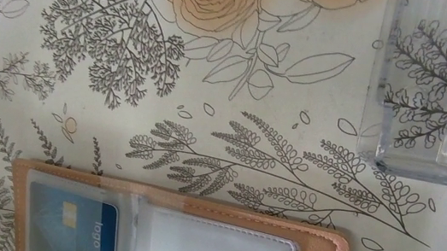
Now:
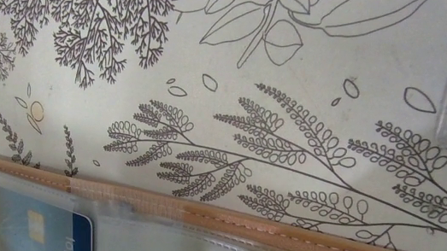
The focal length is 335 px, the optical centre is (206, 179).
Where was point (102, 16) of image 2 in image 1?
[129, 57]
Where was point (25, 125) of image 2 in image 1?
[59, 136]
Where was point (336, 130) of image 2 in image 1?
[295, 145]
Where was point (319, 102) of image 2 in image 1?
[284, 126]
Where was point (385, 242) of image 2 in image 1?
[328, 222]
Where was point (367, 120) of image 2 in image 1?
[315, 139]
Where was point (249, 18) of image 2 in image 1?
[238, 66]
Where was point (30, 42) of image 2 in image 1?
[68, 72]
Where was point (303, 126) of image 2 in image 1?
[273, 142]
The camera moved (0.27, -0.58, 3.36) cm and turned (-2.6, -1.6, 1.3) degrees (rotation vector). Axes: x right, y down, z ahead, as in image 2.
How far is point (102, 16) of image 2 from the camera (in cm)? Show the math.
Same point in image 1: (129, 57)
Lens distortion: small
Corrected for the turn = (129, 57) rotated by (2.6, 1.6, -1.3) degrees = (135, 42)
Shift in x = 135 − 102 = 33 px
Pixels from centre = 135 − 206 = -71 px
Depth = (focal length × move right − pixels from centre × move ahead) / shift = (335 × 0.27 − (-71) × 3.36) / 33 = (90.45 − (-238.56)) / 33 = 329.01 / 33 = 10.0 cm
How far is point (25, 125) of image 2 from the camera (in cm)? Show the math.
Same point in image 1: (59, 136)
Lens distortion: small
Corrected for the turn = (59, 136) rotated by (2.6, 1.6, -1.3) degrees = (68, 124)
Shift in x = 68 − 25 = 43 px
Pixels from centre = 68 − 206 = -138 px
Depth = (focal length × move right − pixels from centre × move ahead) / shift = (335 × 0.27 − (-138) × 3.36) / 43 = (90.45 − (-463.68)) / 43 = 554.13 / 43 = 12.9 cm
